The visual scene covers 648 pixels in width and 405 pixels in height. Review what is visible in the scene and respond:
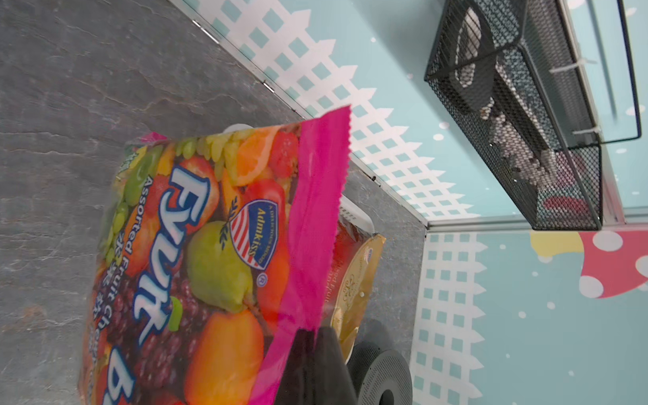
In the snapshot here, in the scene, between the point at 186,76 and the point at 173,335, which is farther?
the point at 186,76

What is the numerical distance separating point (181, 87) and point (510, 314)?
89.7 cm

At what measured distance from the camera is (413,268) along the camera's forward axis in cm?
83.5

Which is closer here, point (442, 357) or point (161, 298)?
point (161, 298)

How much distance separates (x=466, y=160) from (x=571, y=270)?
1.183 ft

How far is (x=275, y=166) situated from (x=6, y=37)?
0.43 metres

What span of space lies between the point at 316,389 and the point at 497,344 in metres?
0.84

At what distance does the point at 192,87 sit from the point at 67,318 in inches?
13.67

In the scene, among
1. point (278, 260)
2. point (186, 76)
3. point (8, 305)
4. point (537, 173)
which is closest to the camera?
point (278, 260)

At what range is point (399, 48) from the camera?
1.460ft

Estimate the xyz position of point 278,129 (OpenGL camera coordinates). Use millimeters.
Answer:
(-22, 33, -127)

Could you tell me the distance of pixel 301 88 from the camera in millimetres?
573

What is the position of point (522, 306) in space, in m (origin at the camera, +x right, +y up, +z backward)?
(0.506, -0.248, -0.714)

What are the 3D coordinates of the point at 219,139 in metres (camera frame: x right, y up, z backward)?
(-0.060, 0.034, -0.150)

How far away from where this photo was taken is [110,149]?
0.35 m

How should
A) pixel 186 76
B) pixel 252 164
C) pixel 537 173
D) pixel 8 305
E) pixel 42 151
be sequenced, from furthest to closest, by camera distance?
pixel 186 76, pixel 537 173, pixel 42 151, pixel 8 305, pixel 252 164

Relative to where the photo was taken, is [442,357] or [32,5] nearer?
[32,5]

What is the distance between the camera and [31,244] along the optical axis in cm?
29.5

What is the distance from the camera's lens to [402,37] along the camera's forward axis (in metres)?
0.43

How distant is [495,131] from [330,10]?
0.30m

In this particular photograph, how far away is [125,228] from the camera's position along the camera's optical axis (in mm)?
181

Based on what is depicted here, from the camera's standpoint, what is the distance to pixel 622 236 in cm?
64.4

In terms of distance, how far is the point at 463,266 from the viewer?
2.821 ft
